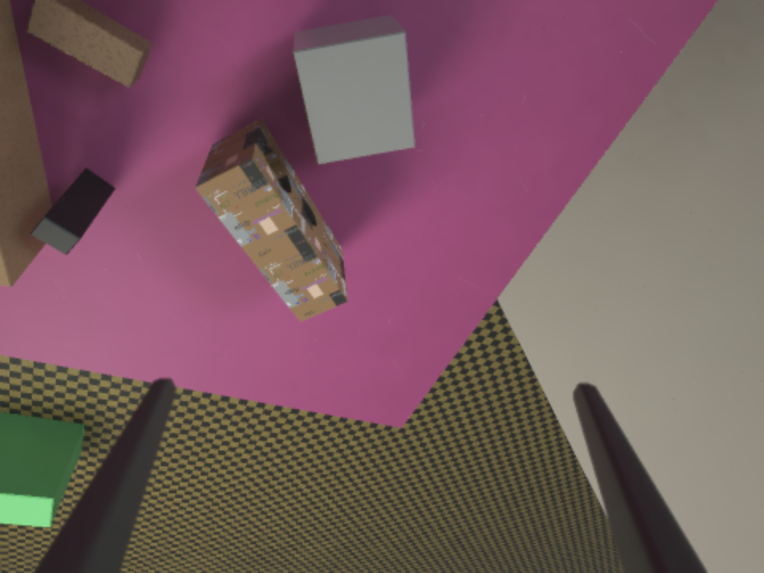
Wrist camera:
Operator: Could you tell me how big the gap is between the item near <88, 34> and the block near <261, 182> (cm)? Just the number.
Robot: 5.8
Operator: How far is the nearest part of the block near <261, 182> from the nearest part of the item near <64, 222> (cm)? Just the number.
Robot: 8.0
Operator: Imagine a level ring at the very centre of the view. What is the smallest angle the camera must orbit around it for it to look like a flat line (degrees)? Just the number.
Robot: 51
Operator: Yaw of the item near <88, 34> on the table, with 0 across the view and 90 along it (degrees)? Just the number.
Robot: 35
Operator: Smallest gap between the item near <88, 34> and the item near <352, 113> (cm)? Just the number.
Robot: 8.7
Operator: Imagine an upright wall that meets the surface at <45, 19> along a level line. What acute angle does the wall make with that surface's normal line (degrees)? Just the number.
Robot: 0
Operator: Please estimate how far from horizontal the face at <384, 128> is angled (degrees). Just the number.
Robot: 0
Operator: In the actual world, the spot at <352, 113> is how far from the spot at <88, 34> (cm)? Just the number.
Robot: 15.3
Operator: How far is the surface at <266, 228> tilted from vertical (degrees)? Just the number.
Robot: 90
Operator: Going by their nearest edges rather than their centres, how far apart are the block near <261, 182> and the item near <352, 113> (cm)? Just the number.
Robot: 2.9
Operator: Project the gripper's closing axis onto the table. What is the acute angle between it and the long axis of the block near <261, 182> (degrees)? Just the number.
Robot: 65
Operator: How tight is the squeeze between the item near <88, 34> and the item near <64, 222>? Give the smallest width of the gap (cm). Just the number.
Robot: 7.8
